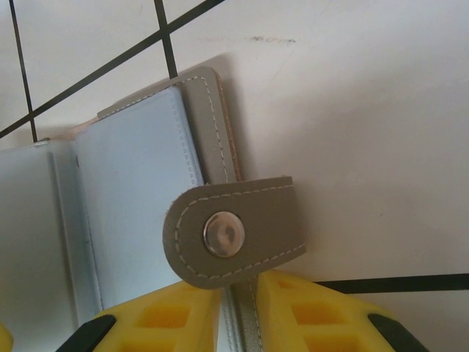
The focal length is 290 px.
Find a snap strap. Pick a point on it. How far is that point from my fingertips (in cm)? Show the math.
Where the fingertips would meet: at (240, 286), depth: about 9.3 cm
Snap strap: at (234, 231), depth: about 6.0 cm
Forward = object depth - fingertip depth = 6.0 - 9.3 = -3.3 cm
Right of the fingertips: about -0.2 cm
Down from the fingertips: about -2.4 cm
Straight-line distance = sqrt(forward^2 + right^2 + down^2) = sqrt((-3.3)^2 + (-0.2)^2 + (-2.4)^2) = 4.1 cm
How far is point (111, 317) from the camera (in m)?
0.06
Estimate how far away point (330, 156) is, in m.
0.08
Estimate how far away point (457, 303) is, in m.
0.07
